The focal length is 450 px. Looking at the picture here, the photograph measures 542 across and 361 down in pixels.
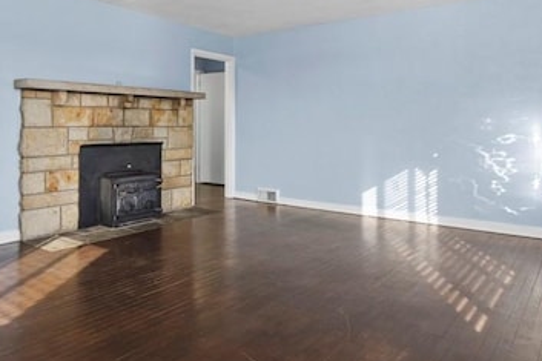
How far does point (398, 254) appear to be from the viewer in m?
4.20

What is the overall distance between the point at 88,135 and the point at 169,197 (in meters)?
1.46

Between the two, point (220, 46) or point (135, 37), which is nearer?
point (135, 37)

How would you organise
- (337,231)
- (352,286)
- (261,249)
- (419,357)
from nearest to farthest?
(419,357), (352,286), (261,249), (337,231)

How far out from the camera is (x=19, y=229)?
4212 millimetres

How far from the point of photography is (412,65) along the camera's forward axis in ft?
17.8

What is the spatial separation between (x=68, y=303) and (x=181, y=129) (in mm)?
3378

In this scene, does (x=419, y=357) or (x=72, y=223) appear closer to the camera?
(x=419, y=357)

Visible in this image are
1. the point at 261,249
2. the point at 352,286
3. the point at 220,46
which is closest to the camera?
the point at 352,286

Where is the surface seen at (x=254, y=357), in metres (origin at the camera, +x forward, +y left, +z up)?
(2.31, 0.10, -0.85)

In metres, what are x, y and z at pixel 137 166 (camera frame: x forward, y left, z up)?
(5.29, 1.61, 0.17)

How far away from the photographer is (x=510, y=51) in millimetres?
4868

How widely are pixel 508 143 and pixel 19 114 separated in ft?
16.2

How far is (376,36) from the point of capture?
562cm

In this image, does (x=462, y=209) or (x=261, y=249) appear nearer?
(x=261, y=249)

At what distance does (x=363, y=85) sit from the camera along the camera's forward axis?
18.9ft

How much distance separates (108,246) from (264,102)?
334cm

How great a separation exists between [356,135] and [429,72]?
44.1 inches

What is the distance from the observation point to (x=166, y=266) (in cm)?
362

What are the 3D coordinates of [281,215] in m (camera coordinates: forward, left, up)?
(5.75, -0.11, -0.42)

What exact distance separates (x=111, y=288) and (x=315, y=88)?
13.1 ft

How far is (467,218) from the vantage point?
5.27m

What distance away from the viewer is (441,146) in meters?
5.35
